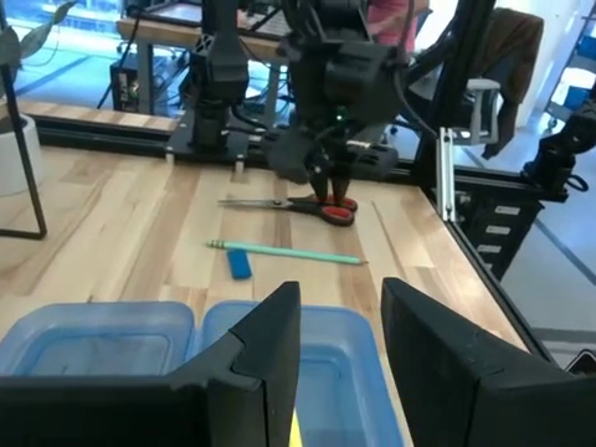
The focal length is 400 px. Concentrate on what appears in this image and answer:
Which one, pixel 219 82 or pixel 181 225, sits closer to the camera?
pixel 181 225

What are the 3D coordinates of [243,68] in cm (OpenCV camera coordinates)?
(-7.8, -22.2, 57.9)

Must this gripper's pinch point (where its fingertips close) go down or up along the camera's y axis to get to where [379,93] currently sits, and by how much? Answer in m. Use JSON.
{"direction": "up", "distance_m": 0.145}

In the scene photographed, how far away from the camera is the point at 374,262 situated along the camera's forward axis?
481 mm

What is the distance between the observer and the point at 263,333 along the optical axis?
73 mm

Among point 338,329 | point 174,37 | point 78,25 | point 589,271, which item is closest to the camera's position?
point 338,329

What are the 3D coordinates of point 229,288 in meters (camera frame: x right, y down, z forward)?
(-0.070, 0.066, 0.407)

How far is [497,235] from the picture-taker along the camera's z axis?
73.7 cm

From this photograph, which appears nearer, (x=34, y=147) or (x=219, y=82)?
(x=34, y=147)

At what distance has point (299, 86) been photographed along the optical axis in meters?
0.43

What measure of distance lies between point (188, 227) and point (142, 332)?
175 mm

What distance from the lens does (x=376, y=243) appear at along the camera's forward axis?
517mm

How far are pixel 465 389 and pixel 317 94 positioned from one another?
1.301 feet

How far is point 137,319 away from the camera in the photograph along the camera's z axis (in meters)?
0.33

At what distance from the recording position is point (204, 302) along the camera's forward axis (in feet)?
1.27

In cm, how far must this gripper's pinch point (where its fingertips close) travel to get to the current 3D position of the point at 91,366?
27.7

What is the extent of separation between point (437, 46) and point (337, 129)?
269 millimetres

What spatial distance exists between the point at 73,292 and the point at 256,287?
170 mm

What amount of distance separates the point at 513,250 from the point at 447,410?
788 mm

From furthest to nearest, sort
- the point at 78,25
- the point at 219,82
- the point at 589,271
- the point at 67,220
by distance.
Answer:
1. the point at 78,25
2. the point at 589,271
3. the point at 219,82
4. the point at 67,220

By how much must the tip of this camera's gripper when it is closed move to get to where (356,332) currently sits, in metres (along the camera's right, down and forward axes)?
(0.039, 0.073, 0.234)

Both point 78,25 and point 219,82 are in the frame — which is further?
point 78,25

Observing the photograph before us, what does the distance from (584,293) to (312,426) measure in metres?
2.15

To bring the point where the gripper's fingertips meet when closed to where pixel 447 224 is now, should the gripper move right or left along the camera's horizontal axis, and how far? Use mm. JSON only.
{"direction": "right", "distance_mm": 210}

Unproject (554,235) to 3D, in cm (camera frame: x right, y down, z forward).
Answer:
(156.7, 7.3, 242.0)

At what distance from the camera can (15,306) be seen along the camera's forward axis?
1.142 feet

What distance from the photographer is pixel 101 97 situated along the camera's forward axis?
9.373 ft
